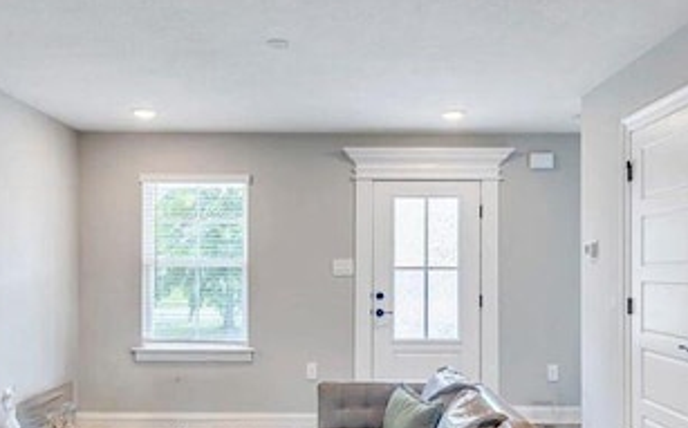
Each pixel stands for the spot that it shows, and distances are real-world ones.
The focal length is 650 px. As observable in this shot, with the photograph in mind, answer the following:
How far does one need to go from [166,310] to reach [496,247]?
2.69 m

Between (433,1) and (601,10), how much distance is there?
0.74 meters

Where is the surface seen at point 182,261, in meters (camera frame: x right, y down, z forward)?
(-1.30, 0.39, 5.15)

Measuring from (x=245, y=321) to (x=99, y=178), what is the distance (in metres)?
1.63

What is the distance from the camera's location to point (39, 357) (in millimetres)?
4357

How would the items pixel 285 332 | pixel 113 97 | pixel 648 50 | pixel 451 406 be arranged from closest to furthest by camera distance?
1. pixel 451 406
2. pixel 648 50
3. pixel 113 97
4. pixel 285 332

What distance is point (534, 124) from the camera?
5.01m

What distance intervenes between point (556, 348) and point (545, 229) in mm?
959

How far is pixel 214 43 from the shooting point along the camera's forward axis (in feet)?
10.5

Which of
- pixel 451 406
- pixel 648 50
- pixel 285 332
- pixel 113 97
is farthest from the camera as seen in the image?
pixel 285 332

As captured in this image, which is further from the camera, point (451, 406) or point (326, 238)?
point (326, 238)

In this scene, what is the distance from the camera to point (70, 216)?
16.4 feet

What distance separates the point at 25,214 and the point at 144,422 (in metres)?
1.87

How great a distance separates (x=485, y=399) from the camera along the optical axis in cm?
270

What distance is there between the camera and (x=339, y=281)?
202 inches

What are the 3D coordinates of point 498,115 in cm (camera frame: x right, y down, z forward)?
(110, -69, 472)

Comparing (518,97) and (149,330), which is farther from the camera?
(149,330)

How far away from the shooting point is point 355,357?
506 centimetres

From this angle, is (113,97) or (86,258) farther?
(86,258)

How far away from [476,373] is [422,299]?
28.6 inches

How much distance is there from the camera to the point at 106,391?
5.00m

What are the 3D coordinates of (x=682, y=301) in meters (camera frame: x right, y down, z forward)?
(1.55, 0.41, 2.96)

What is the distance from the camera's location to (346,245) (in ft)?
16.9
